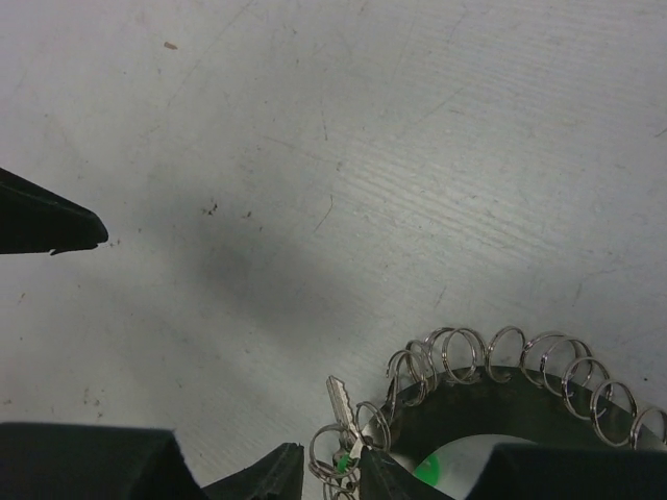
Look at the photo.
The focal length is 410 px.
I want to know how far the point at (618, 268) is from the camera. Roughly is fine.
0.15 metres
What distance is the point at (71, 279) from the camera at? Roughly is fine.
0.30 metres
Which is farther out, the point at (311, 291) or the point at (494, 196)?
The point at (311, 291)
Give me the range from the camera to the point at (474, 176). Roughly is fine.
0.17 metres
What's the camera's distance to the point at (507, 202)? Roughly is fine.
0.16 metres
